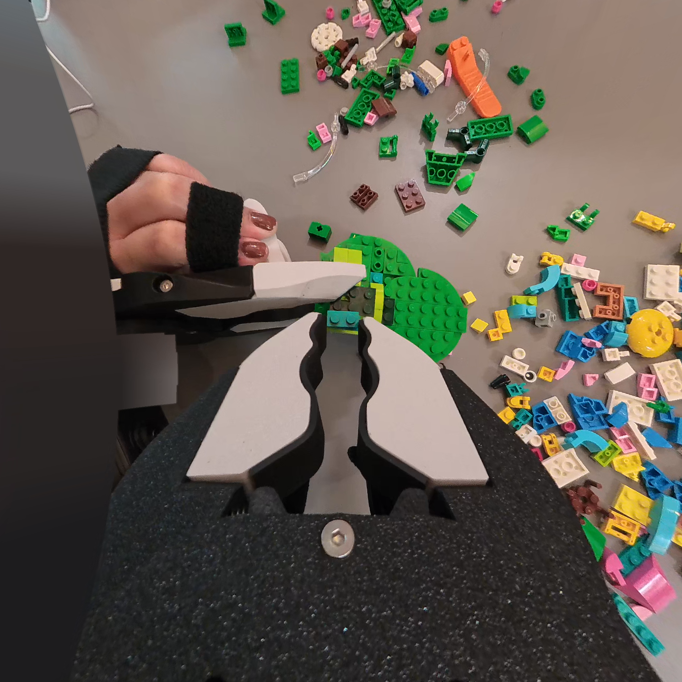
The grey table located at (184, 92) is more remote from the camera than the spot at pixel (483, 544) by 22 centimeters.
From where the picture was taken, the small teal brick located at (343, 318) is about 14 centimeters away.
Compared with the black fingerless glove located at (214, 227), the orange brick separator located at (472, 77) is farther from the lens by 10 centimeters.
The depth at the spot at pixel (397, 477) is 7 centimeters.
The z-distance from the camera to the spot at pixel (292, 364) is 9 centimeters.
The distance between the camera and the spot at pixel (521, 51) comes out to 24 centimeters.
